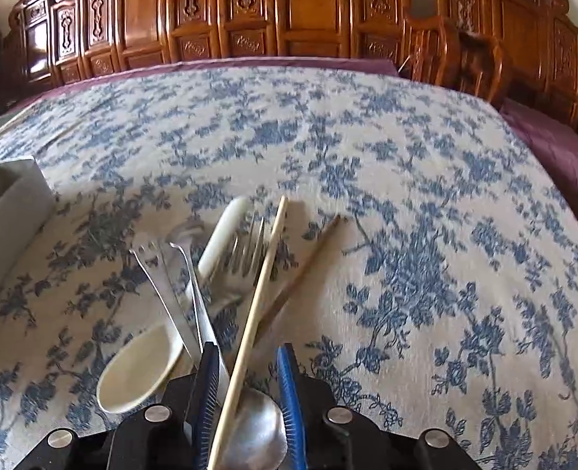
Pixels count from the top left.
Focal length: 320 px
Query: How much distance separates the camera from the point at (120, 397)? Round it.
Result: 0.12 meters
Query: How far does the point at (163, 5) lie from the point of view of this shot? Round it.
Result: 1.00 meters
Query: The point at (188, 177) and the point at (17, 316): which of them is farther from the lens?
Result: the point at (188, 177)
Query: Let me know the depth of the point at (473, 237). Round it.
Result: 0.22 meters
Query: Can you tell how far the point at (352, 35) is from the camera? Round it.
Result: 0.98 meters
